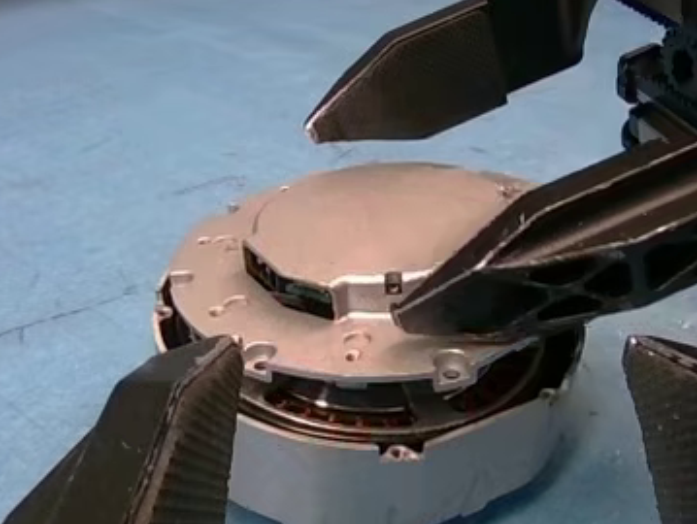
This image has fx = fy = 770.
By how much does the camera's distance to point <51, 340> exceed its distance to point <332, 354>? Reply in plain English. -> Point <51, 340> sits 69mm further back.
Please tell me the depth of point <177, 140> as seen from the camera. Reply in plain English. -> Looks like 324mm.
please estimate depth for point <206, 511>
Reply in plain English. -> Roughly 84mm.
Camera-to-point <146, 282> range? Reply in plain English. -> Looks like 229mm.
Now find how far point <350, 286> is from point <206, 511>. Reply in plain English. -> Approximately 62mm.
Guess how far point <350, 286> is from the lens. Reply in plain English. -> I'd estimate 139mm.
